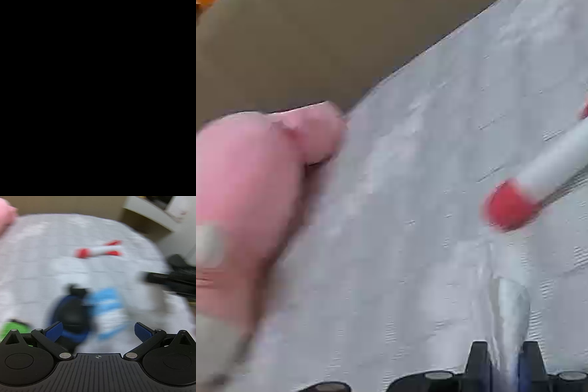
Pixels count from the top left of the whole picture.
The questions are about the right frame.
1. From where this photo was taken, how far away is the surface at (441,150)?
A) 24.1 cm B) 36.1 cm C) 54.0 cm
C) 54.0 cm
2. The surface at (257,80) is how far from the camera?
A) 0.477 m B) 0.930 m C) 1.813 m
B) 0.930 m
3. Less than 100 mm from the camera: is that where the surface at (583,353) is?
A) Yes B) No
B) No
